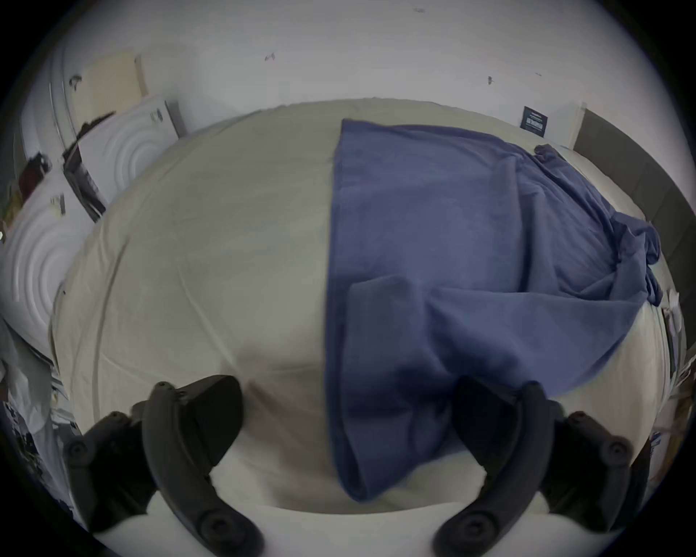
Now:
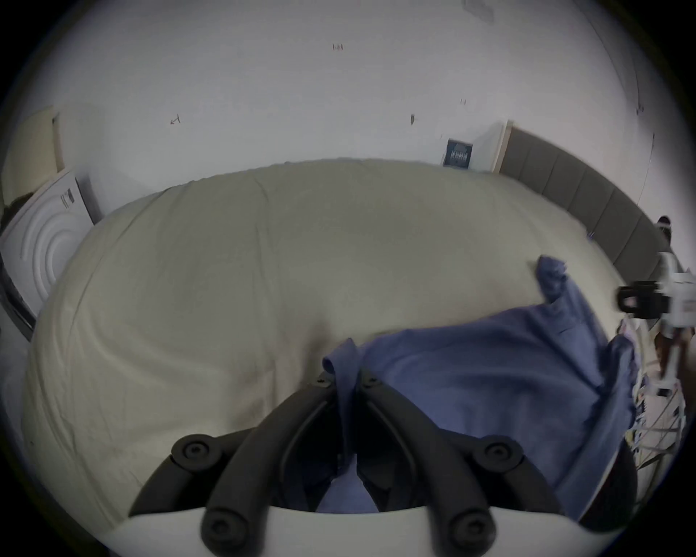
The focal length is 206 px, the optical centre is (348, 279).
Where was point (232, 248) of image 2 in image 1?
[327, 124]
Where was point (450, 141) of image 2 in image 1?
[526, 108]
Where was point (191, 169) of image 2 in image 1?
[283, 98]
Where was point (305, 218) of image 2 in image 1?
[388, 118]
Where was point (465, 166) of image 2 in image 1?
[541, 135]
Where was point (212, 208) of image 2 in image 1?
[308, 112]
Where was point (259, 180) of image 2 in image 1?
[348, 103]
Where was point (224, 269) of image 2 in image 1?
[321, 131]
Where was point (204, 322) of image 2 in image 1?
[300, 147]
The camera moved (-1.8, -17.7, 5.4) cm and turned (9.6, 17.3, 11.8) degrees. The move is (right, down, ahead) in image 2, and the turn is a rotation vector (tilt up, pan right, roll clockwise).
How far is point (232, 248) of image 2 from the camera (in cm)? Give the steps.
Same point in image 1: (327, 124)
Lens distortion: too large to triangulate
Estimated depth ≈ 28.8 cm
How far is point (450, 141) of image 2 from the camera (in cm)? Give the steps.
Same point in image 1: (526, 108)
Lens distortion: too large to triangulate
Estimated depth ≈ 79.4 cm
